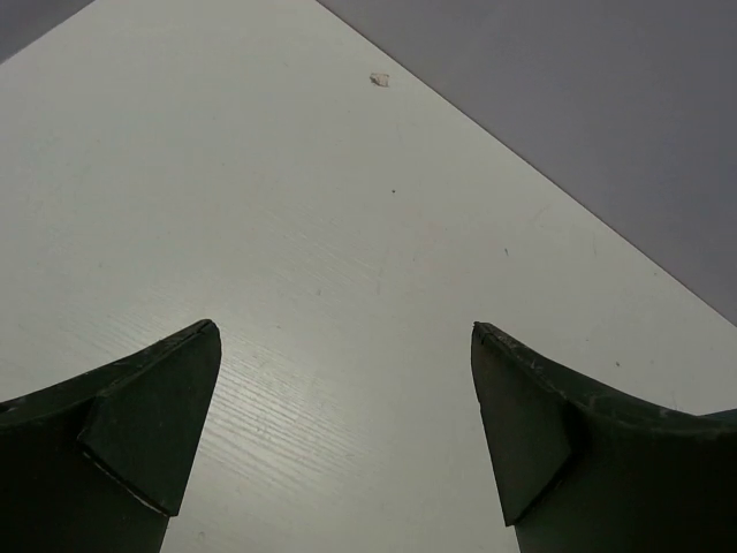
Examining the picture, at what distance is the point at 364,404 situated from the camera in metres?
0.396

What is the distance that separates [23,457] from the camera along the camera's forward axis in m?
0.065

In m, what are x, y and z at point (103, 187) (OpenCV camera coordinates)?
(-0.209, -0.076, 0.366)

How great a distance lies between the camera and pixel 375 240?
1.533 ft

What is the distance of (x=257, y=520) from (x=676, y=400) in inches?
22.11

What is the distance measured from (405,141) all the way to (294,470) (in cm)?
38.3

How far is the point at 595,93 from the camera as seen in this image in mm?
535

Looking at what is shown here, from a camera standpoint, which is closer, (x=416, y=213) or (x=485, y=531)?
(x=485, y=531)

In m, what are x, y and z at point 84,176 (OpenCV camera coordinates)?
(-0.223, -0.084, 0.362)

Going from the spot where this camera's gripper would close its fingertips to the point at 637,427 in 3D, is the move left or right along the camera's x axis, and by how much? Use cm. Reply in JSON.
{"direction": "right", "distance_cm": 4.3}

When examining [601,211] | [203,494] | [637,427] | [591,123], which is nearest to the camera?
[637,427]

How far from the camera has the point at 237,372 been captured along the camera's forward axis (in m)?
0.359

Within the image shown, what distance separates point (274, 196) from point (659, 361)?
55.1 centimetres

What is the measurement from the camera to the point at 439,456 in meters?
0.409

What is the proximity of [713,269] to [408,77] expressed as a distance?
0.530 m

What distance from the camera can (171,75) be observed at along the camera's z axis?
1.420 feet

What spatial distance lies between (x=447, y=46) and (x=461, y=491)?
0.502 meters

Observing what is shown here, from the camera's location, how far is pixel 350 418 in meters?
0.386

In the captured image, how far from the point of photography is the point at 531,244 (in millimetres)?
575

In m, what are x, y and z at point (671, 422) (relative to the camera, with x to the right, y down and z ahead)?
(0.046, 0.021, 0.066)

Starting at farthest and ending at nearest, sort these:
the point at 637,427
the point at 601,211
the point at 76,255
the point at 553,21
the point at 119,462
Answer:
1. the point at 601,211
2. the point at 553,21
3. the point at 76,255
4. the point at 119,462
5. the point at 637,427

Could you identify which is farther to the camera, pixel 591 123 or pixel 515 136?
pixel 515 136

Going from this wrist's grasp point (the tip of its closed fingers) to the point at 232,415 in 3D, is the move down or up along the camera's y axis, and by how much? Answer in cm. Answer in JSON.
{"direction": "down", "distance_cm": 8.6}

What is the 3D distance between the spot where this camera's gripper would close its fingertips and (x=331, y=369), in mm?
253

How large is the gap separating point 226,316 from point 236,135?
0.185 m

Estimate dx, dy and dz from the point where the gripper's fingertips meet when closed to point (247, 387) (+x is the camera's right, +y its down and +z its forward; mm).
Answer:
(-84, 68, 208)

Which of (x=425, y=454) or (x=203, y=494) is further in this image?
(x=425, y=454)
